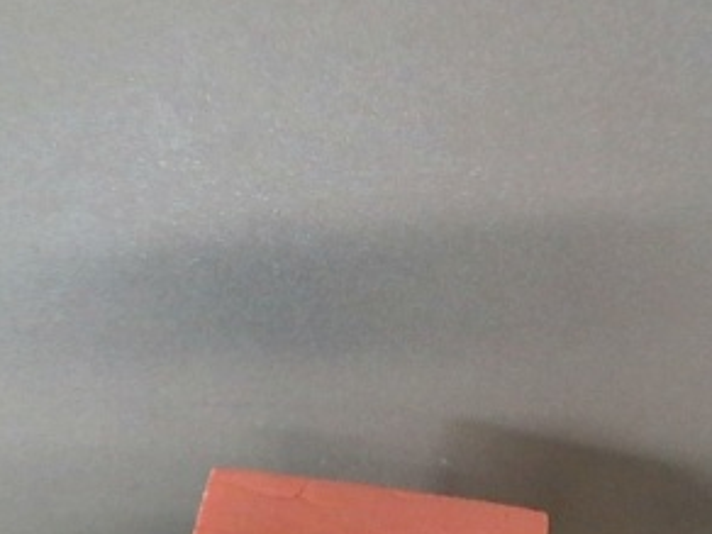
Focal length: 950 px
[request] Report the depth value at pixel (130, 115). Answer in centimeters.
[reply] The depth is 24.6 cm.
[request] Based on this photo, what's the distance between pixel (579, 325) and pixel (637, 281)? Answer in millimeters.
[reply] I'd say 16 mm.
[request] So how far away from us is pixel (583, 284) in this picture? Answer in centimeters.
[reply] Estimated at 20.4 cm.
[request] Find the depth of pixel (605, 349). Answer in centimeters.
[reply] It's 20.3 cm away.
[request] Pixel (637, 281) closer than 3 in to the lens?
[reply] No.
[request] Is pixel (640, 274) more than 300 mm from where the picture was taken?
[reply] No.
